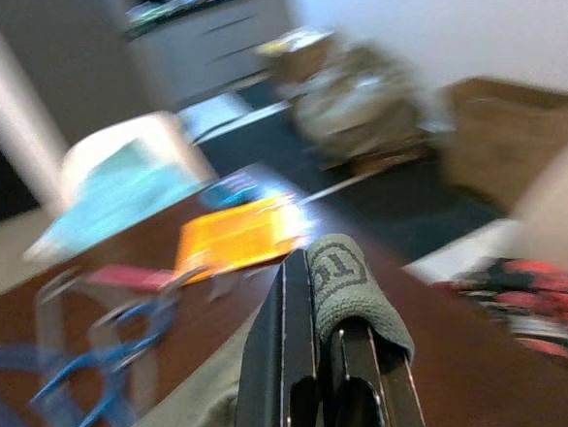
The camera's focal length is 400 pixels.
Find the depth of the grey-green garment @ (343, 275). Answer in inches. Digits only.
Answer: 3.4
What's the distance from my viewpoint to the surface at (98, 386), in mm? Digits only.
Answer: 373
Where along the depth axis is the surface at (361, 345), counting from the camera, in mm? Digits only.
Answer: 72
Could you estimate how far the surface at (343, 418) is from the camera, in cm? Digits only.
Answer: 6.9
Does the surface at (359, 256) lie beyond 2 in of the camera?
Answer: Yes
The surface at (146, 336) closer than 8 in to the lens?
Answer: No
